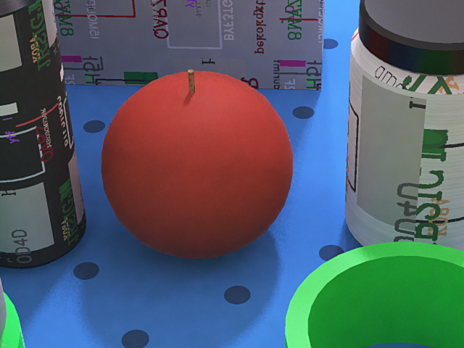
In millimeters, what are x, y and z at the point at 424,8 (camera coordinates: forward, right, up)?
(434, 75, 65)

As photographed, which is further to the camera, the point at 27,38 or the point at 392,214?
the point at 392,214

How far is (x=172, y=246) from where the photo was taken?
465 mm

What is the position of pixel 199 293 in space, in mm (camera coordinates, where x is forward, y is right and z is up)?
(479, -14, -52)

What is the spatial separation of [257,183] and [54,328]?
0.10 meters

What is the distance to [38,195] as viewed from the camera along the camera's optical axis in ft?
1.53

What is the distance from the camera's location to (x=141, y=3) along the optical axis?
0.57 metres

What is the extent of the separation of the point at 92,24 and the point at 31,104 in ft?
0.49

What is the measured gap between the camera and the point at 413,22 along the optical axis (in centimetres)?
42.6

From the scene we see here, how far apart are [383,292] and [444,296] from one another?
2.3 centimetres

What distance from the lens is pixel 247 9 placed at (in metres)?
0.57

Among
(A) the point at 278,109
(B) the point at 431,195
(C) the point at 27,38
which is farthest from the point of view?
(A) the point at 278,109

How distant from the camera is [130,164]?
17.88 inches

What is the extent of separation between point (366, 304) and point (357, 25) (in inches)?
10.04

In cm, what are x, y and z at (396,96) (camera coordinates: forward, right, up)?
(43.0, 6.4, 3.0)

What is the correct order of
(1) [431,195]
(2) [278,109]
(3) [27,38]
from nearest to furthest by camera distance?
1. (3) [27,38]
2. (1) [431,195]
3. (2) [278,109]

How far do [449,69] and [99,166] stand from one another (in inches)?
7.95

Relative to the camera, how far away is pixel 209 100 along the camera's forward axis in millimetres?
458

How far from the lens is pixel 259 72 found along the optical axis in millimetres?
593

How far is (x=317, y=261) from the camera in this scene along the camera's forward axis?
492mm

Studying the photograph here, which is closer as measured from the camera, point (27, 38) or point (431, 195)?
point (27, 38)

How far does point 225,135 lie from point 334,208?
9.3 centimetres

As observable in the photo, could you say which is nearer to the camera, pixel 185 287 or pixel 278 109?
pixel 185 287
